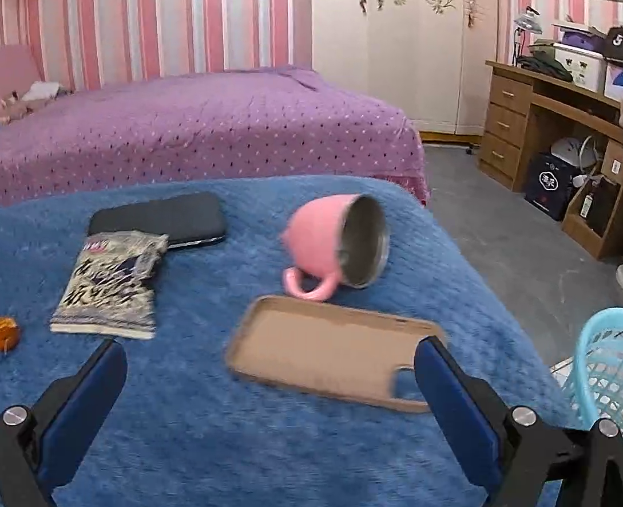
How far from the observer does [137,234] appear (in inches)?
12.32

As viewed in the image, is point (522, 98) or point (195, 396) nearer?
point (195, 396)

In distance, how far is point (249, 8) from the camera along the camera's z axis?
2253mm

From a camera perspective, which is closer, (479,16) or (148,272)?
(148,272)

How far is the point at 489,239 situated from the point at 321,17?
1674 millimetres

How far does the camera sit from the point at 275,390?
8.53 inches

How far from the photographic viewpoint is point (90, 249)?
0.288 m

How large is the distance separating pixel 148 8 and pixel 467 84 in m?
2.554

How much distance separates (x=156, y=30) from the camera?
215.9cm

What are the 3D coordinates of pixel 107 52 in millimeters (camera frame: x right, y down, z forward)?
(-1579, -1607, 2136)

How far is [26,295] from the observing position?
0.843 feet

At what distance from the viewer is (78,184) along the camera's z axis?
848mm

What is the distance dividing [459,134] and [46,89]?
3.280 m

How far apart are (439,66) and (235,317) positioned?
8.658ft

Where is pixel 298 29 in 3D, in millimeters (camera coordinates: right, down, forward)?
(-54, -1692, 2303)

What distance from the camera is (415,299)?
283 millimetres

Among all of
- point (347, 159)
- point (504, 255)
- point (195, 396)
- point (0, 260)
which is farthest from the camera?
point (504, 255)

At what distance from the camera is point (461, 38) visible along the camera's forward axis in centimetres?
214.6

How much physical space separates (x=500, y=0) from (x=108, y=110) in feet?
9.552

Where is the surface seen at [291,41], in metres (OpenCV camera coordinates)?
(-0.118, -1.698, 2.484)

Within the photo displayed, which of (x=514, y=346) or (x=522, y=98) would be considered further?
(x=522, y=98)

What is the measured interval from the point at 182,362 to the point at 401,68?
99.35 inches

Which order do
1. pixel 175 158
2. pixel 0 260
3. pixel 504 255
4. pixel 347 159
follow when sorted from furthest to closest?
1. pixel 504 255
2. pixel 347 159
3. pixel 175 158
4. pixel 0 260
